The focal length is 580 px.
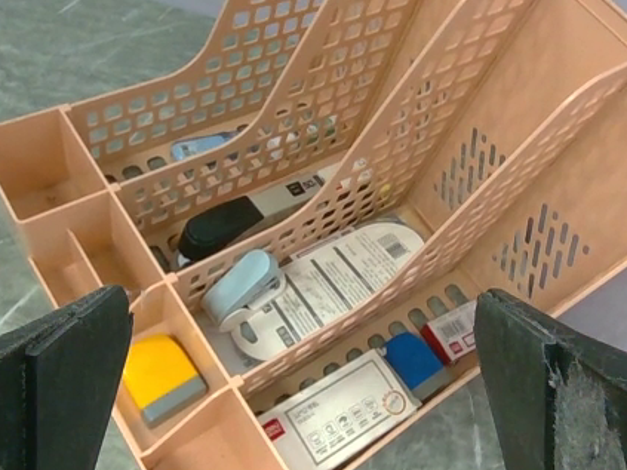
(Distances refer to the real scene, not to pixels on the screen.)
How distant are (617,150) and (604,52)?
62 millimetres

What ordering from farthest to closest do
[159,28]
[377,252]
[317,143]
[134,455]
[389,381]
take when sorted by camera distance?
1. [159,28]
2. [317,143]
3. [377,252]
4. [389,381]
5. [134,455]

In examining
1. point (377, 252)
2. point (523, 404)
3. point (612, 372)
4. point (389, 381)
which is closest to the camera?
point (612, 372)

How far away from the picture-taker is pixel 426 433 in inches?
18.08

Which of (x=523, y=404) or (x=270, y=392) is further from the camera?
(x=270, y=392)

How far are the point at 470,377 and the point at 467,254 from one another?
6.21 inches

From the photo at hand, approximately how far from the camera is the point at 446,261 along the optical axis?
47.0cm

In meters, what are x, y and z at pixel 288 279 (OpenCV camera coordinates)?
(-0.020, 0.035, 0.467)

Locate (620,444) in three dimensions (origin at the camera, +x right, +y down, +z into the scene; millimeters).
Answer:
(42, 29, 80)

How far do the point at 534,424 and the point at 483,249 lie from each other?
40.2cm

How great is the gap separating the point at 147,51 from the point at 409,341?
1.287ft

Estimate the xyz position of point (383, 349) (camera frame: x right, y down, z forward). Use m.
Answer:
(0.054, 0.089, 0.453)

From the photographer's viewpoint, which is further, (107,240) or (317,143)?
(317,143)

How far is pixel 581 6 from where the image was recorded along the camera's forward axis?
34.3 cm

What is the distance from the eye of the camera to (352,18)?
408 mm

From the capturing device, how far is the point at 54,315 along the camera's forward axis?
117 millimetres

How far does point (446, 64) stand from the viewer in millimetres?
368

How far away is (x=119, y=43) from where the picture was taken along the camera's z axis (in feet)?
1.95

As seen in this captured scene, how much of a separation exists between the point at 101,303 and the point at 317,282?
1.106ft

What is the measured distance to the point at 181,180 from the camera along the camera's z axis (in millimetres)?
453

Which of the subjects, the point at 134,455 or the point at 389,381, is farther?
the point at 389,381

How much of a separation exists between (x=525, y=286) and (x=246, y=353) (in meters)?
0.23

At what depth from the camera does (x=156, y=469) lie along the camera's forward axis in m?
0.40
